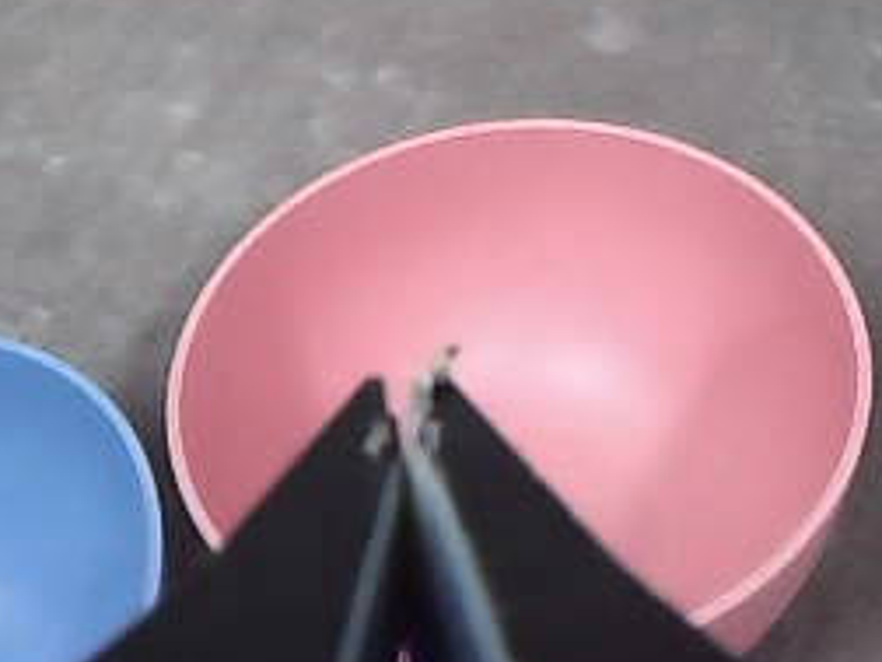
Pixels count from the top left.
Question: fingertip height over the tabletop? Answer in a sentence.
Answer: The tool tip's height over the tabletop is 22.8 centimeters.

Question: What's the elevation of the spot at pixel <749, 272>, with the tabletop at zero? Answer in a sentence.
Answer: The spot at pixel <749, 272> is 5.2 centimeters above the tabletop.

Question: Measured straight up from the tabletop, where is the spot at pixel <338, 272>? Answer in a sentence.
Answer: The spot at pixel <338, 272> is 4.6 centimeters above the tabletop.

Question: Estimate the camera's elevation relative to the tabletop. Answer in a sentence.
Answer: The camera is 33.1 centimeters above the tabletop.

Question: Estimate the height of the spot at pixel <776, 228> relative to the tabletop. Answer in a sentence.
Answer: Relative to the tabletop, the height of the spot at pixel <776, 228> is 6.7 centimeters.

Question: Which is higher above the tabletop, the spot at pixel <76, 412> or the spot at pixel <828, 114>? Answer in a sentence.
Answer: The one that's higher is the spot at pixel <76, 412>.

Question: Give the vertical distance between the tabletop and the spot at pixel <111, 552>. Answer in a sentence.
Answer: The spot at pixel <111, 552> is 3.8 centimeters above the tabletop.

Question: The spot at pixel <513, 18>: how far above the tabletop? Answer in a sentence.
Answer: Measured up from the tabletop, the spot at pixel <513, 18> is at 0.0 centimeters.

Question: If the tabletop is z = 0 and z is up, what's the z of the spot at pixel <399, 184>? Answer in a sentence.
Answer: Measured up from the tabletop, the spot at pixel <399, 184> is at 6.0 centimeters.

